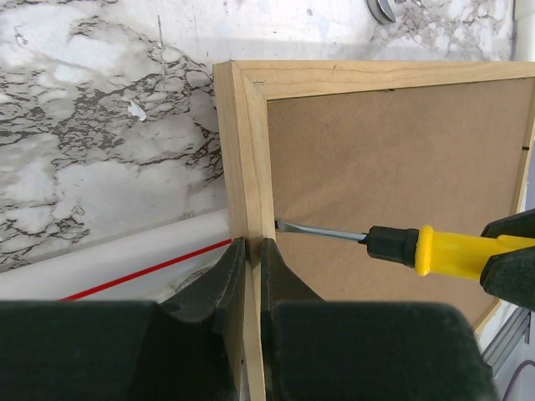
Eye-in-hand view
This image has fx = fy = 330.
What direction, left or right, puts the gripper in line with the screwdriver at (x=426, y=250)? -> Right
